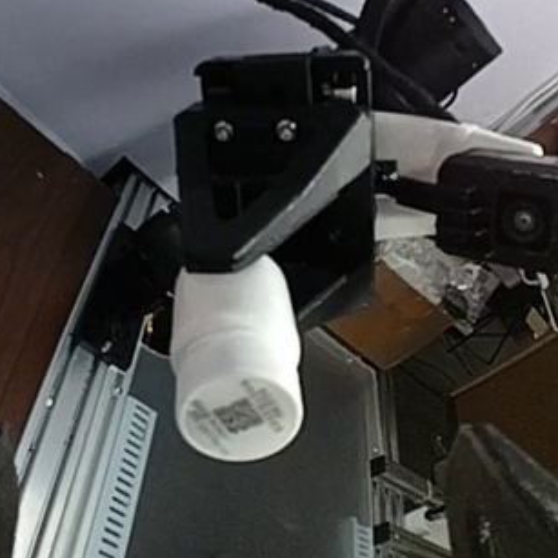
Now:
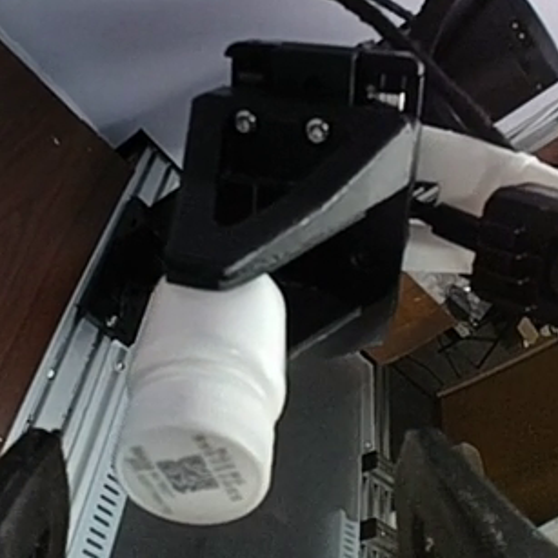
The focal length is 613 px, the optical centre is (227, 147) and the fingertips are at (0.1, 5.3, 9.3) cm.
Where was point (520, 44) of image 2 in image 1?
[451, 27]
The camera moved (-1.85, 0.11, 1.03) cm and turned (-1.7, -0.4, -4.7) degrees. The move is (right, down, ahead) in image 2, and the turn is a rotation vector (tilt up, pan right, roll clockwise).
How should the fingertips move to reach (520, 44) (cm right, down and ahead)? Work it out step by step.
Match in image 1: (451, 27)
Lens distortion: too large to triangulate
Depth by eye ≈ 22.8 cm
Right of the camera ≈ 11.9 cm
Down from the camera ≈ -4.2 cm
Offset = (right, down, depth) - fingertips = (11.9, -4.2, 22.8) - (0.1, 5.3, 9.3) = (11.8, -9.5, 13.5) cm
Between the fingers? no
